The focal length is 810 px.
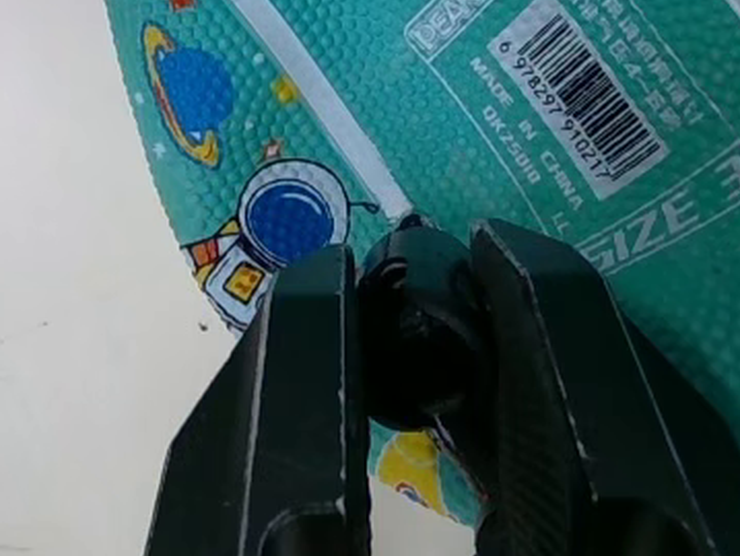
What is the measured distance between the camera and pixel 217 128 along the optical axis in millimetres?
126

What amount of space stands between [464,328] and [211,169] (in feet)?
0.194

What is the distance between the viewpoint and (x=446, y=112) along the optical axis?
0.393 ft

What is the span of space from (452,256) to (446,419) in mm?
20

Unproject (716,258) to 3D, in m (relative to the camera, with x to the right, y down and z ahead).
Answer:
(0.041, -0.002, 0.097)

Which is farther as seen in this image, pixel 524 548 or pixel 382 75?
pixel 382 75

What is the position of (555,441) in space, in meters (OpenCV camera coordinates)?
(0.015, 0.013, 0.068)

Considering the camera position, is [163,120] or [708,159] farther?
[163,120]

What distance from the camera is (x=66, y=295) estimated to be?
0.179 m

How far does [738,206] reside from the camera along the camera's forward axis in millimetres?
95

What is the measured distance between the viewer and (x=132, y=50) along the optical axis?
12.5 cm

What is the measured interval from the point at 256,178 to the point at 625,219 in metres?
0.056

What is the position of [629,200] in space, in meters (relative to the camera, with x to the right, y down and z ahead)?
(0.033, -0.010, 0.104)

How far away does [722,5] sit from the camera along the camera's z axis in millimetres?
89

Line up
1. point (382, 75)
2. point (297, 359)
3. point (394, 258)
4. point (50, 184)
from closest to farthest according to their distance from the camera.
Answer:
point (297, 359), point (394, 258), point (382, 75), point (50, 184)

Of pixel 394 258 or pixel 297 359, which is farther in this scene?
pixel 394 258

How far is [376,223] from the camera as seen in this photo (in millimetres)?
127

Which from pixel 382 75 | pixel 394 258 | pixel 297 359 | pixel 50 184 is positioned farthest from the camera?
pixel 50 184

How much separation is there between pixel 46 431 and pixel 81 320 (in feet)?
0.081

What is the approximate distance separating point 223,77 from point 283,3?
0.015 meters

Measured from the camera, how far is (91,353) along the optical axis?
0.177 metres

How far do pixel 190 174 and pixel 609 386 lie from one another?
0.265ft

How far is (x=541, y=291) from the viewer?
0.258 ft
